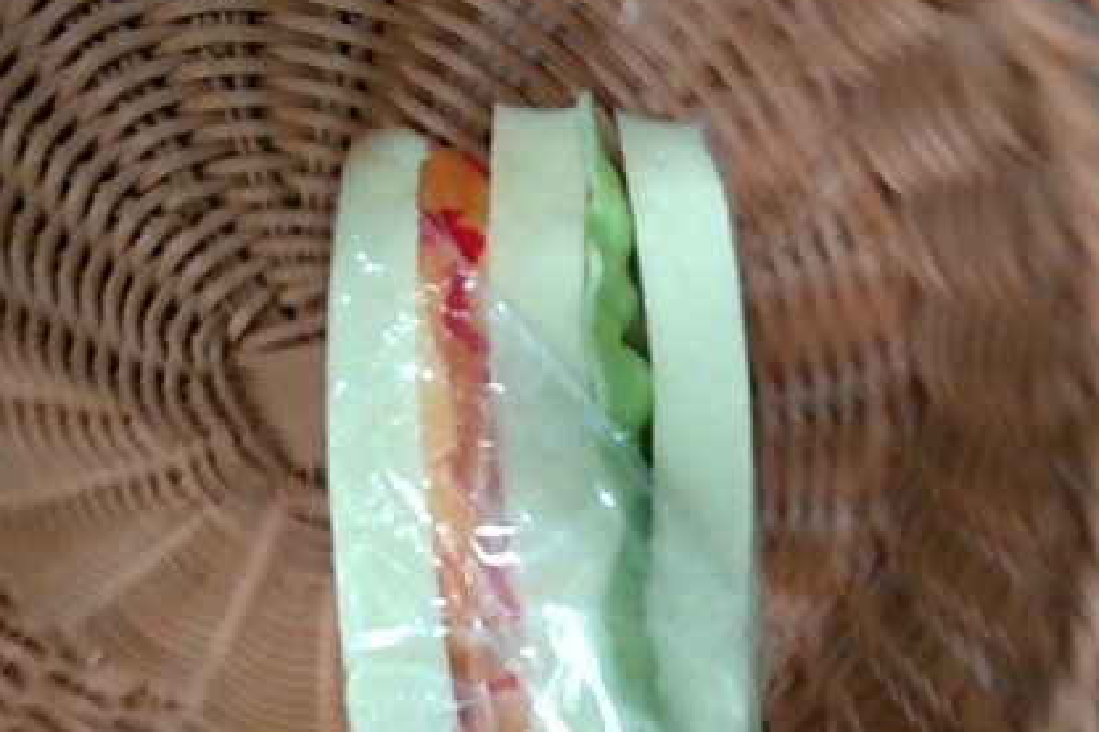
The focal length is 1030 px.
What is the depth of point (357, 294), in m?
0.12
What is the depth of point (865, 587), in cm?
19.8
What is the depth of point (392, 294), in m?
0.12
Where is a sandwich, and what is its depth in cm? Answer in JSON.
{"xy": [542, 384], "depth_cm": 11.9}
